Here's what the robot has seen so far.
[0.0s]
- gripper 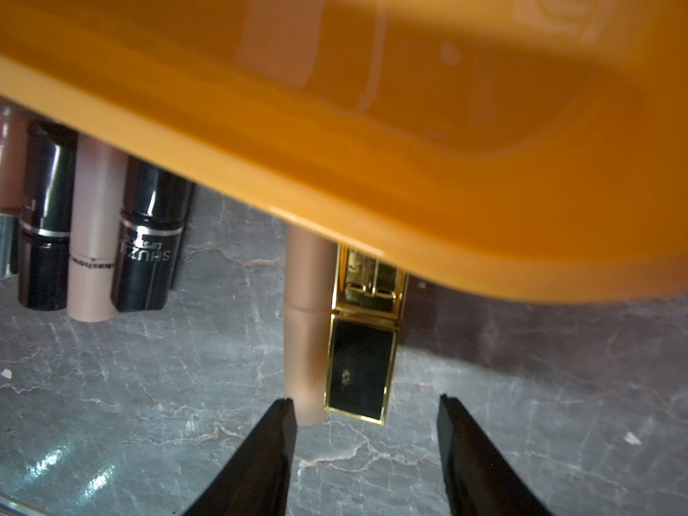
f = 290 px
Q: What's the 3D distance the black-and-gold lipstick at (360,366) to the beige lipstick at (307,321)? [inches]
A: 0.9 inches
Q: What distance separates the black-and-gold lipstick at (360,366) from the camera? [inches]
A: 3.9 inches
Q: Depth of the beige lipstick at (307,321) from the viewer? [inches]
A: 4.1 inches
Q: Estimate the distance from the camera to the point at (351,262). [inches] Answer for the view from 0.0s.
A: 3.6 inches
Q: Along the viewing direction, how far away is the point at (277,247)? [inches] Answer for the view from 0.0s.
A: 4.7 inches
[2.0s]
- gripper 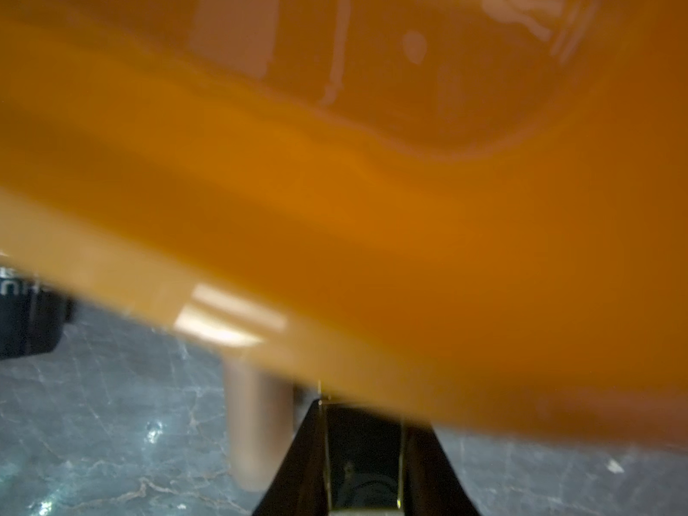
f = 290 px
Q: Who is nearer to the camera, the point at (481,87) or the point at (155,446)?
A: the point at (481,87)
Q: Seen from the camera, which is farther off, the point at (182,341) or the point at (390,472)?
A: the point at (182,341)
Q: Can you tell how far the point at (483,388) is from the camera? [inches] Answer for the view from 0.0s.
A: 4.5 inches
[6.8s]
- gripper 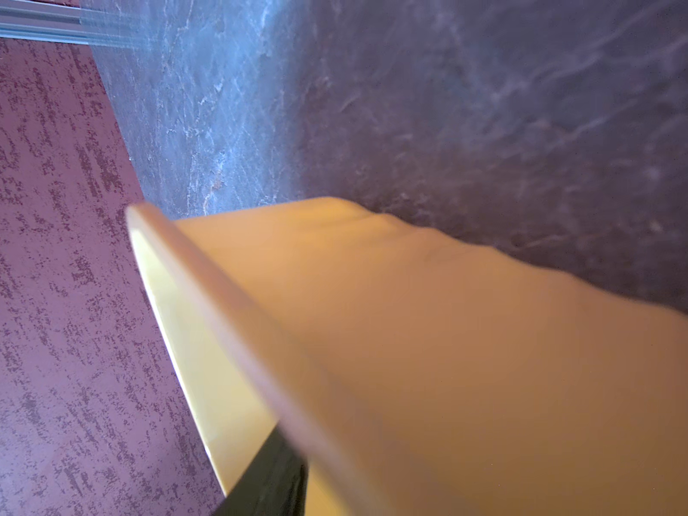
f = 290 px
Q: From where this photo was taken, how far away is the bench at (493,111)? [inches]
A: 2.6 inches
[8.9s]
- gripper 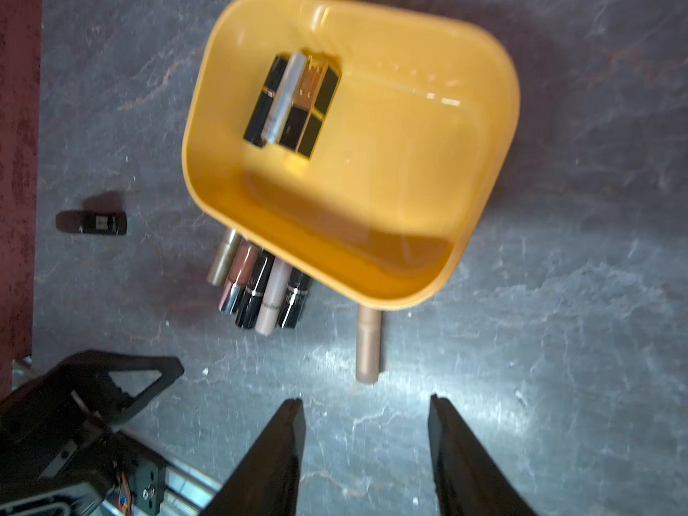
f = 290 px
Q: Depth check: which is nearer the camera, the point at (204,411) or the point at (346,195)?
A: the point at (346,195)
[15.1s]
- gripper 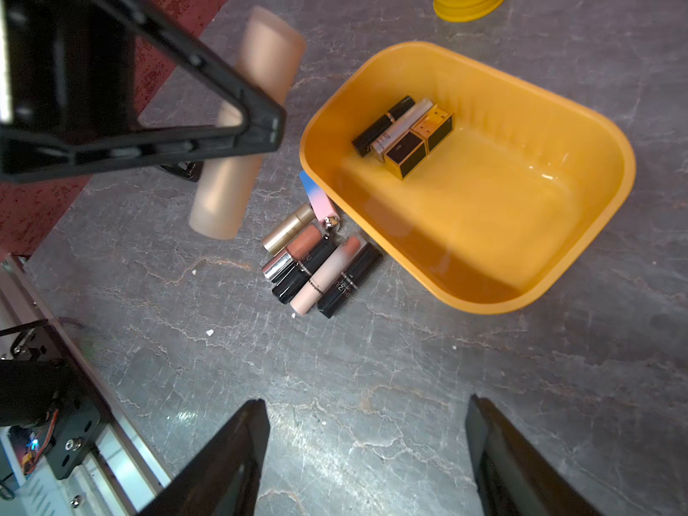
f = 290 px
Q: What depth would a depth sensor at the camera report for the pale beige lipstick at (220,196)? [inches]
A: 4.9 inches
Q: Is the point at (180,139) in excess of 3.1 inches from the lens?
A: yes
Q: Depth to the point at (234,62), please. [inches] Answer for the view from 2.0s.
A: 3.0 inches
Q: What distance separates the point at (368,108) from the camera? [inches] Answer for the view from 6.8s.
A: 3.6 inches
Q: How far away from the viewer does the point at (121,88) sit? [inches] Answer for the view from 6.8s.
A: 14.6 inches
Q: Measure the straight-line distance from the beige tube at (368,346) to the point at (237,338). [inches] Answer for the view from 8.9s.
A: 6.5 inches
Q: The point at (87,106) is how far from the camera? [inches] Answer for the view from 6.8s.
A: 19.6 inches
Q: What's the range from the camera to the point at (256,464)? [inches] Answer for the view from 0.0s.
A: 2.9 inches
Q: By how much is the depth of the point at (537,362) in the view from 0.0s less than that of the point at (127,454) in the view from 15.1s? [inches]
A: 8.3 inches
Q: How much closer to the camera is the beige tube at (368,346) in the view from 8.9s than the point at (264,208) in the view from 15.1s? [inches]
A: 4.7 inches
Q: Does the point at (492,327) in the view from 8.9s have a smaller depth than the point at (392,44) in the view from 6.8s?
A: no
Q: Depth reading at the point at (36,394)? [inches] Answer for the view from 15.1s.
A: 13.4 inches
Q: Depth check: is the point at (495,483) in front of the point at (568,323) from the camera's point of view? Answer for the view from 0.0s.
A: yes
